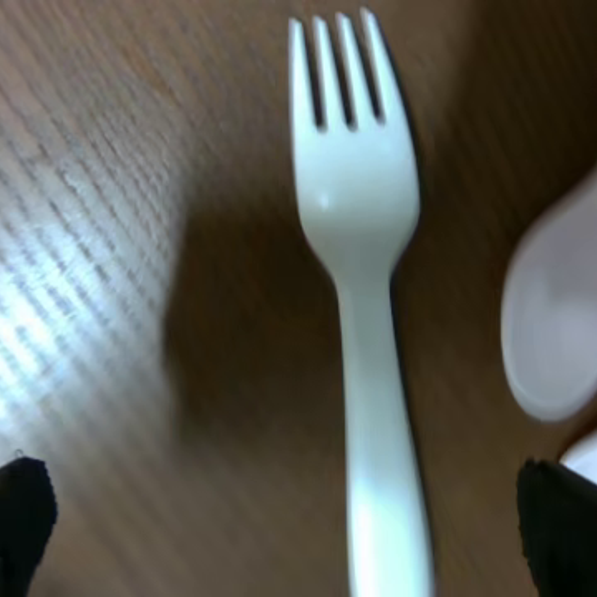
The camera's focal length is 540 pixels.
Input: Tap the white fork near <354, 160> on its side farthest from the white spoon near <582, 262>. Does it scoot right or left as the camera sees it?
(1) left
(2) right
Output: 2
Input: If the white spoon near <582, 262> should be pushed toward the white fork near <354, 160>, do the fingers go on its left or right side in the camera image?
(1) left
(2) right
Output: 2
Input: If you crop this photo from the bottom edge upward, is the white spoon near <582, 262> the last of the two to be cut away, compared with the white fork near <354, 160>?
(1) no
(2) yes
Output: 1
